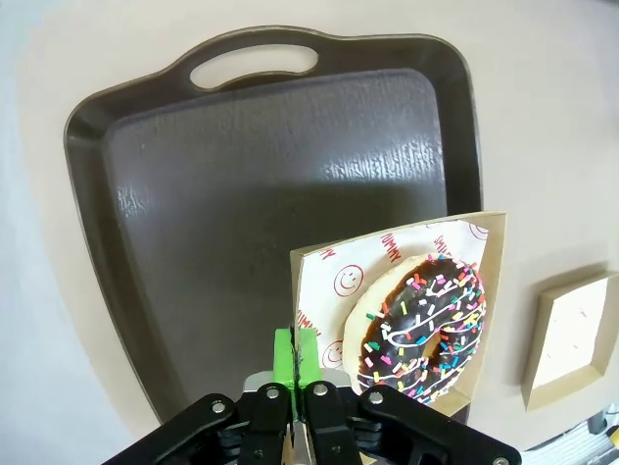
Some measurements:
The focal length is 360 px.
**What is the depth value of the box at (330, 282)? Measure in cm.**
15.5 cm

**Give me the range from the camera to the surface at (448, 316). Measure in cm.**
15.9 cm

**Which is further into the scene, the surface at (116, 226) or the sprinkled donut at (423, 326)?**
the surface at (116, 226)

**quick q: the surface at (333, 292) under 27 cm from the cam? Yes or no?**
yes

